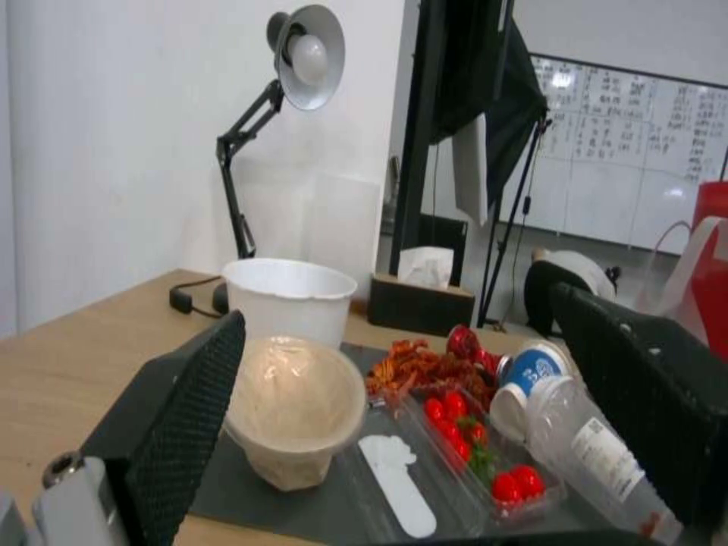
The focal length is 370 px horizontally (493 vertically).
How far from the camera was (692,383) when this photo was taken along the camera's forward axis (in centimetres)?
6.8

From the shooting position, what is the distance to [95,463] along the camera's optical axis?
65 mm

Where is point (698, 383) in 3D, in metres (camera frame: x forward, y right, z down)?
(0.068, 0.061, 0.015)

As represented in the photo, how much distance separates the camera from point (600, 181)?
2533 millimetres

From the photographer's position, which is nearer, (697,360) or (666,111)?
(697,360)

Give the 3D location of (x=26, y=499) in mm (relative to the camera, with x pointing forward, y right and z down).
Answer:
(283, -268, 130)

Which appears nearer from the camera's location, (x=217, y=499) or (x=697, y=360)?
(x=697, y=360)

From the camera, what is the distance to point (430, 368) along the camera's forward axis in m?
0.566

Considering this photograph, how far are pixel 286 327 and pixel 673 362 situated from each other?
0.494 metres

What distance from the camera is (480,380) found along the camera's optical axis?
1.817 feet

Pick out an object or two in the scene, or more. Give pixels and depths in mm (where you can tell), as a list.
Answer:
- tan bowl [296,410]: 414 mm
- white bowl [288,299]: 516 mm
- tipped blue-and-white cup [531,375]
- lamp [304,56]: 557 mm

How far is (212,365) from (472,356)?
574 millimetres

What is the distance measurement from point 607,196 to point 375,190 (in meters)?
2.424

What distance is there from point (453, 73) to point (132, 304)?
0.884m

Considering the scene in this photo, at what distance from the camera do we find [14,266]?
865 mm

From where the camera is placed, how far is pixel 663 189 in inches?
99.77

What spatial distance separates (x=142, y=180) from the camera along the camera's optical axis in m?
0.876

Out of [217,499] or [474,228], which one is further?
[474,228]
